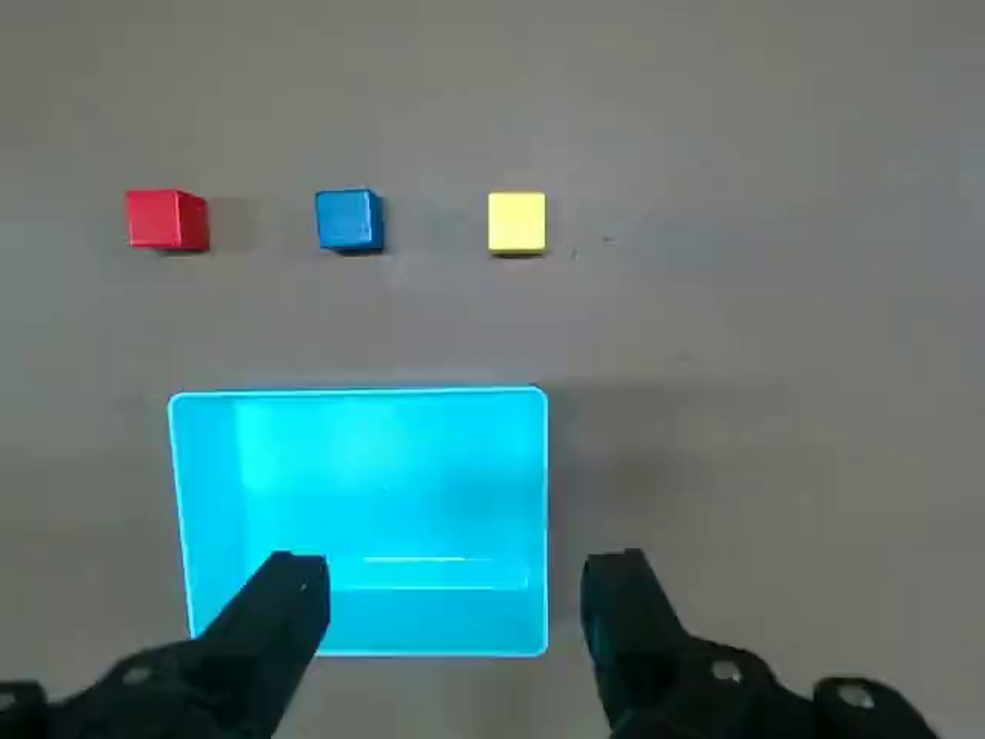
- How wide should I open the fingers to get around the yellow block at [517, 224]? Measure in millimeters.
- 52mm
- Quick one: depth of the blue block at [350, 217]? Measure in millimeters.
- 523mm
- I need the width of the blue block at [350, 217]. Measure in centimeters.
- 6cm
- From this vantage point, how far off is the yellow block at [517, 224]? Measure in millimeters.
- 521mm
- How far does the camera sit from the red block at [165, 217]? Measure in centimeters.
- 53cm
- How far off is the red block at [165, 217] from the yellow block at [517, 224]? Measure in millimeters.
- 315mm
